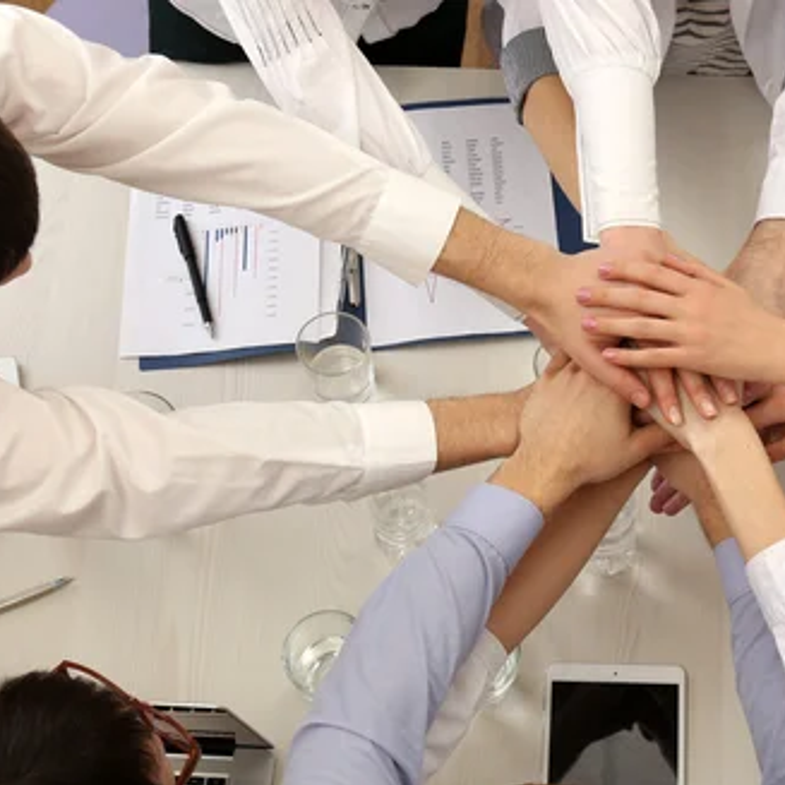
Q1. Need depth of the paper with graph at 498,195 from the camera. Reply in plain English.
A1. Roughly 5.1 feet from the viewpoint.

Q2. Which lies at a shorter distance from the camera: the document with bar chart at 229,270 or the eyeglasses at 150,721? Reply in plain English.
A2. That's the eyeglasses.

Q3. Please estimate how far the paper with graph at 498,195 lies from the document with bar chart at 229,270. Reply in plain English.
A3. 0.9 feet

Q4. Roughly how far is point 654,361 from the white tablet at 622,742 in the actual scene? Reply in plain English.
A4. ~1.1 feet

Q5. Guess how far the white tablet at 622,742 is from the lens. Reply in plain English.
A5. Maybe 4.4 feet.

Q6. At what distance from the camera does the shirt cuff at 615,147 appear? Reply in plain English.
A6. I'd estimate 4.7 feet.

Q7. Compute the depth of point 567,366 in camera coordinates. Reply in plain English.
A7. I'd estimate 4.7 feet.

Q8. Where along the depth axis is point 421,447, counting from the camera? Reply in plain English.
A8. About 4.4 feet.

